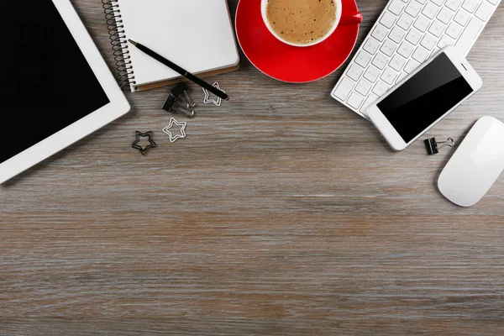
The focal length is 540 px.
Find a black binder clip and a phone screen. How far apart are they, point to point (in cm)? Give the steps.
Black binder clip: pixel (179, 102), depth: about 67.0 cm
Phone screen: pixel (425, 97), depth: about 64.8 cm
Offset across the image: about 30.1 cm
Depth offset = 67.0 - 64.8 = 2.2 cm
Distance = sqrt(offset across the image^2 + depth offset^2) = sqrt(30.1^2 + 2.2^2) = 30.2 cm
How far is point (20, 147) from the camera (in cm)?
65.3
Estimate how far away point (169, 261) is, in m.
0.680
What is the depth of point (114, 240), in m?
0.681
